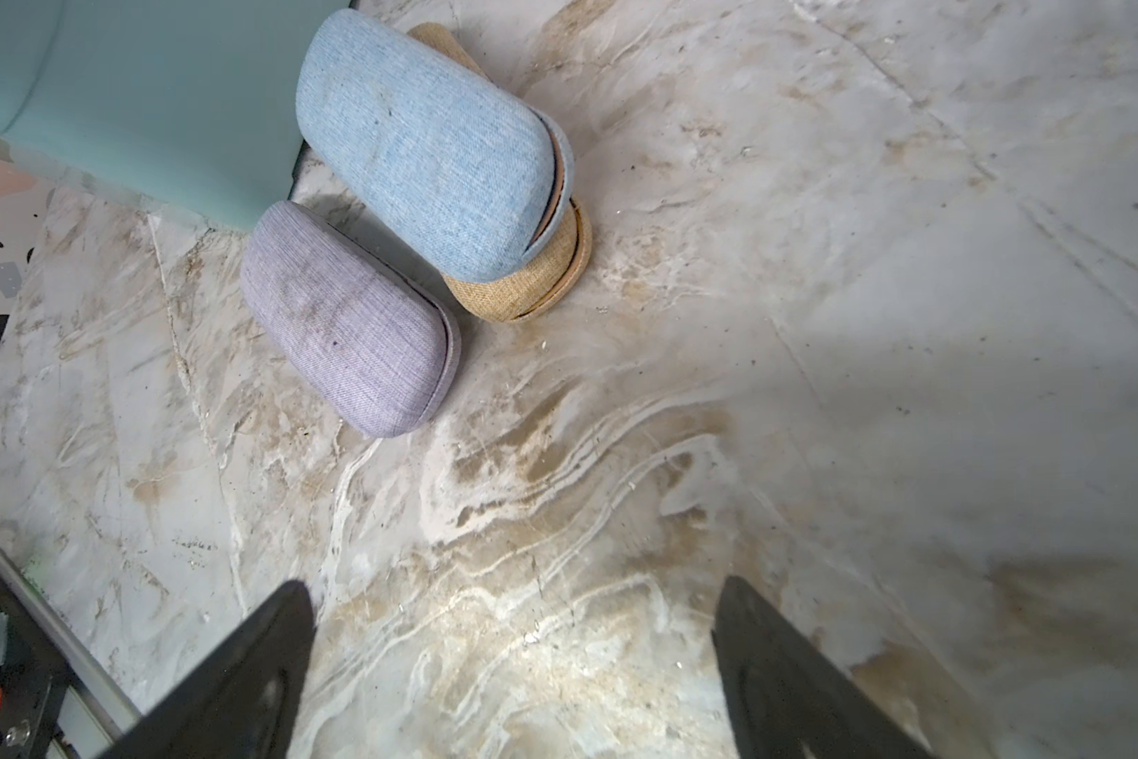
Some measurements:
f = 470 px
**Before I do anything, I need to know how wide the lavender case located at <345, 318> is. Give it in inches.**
around 2.4 in

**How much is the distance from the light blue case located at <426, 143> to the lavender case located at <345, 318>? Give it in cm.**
around 8.1 cm

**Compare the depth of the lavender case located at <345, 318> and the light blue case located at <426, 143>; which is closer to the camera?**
the light blue case

